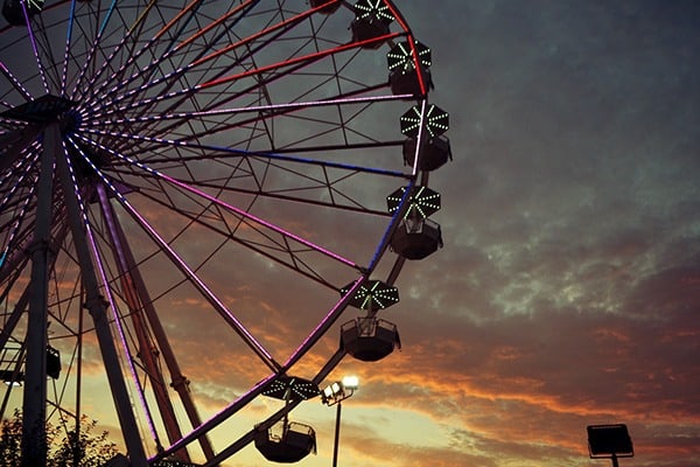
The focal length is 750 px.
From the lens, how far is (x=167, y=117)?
62.1ft

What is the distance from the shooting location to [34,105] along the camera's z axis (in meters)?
17.5

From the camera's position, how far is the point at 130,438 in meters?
13.2

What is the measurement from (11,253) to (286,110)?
27.2 ft

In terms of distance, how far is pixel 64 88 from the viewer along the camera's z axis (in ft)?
64.3

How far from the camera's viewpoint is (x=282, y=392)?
18.5 meters

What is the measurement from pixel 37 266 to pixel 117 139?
5.71m

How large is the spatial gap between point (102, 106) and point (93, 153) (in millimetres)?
1334

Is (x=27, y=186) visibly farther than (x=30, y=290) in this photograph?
Yes

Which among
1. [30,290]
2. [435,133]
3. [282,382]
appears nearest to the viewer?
[30,290]

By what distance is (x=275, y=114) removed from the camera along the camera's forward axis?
21859 mm

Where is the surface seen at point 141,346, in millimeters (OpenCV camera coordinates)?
(-5703, 3083, 20422)

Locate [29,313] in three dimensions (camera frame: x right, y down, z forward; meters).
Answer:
(-5.88, 1.47, 13.69)

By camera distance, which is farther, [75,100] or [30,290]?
[75,100]

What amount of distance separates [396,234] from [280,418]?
5.87 metres

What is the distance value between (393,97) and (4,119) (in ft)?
32.6

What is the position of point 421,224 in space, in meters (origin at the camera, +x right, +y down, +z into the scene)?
(2.00, -0.24, 20.77)

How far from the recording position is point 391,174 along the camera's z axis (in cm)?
1947

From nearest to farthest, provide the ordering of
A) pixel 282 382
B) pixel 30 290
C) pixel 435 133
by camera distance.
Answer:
1. pixel 30 290
2. pixel 282 382
3. pixel 435 133

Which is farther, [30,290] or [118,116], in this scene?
[118,116]

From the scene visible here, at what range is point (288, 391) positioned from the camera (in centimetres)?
1845

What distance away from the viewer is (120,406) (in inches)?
519

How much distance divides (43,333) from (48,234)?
7.78ft
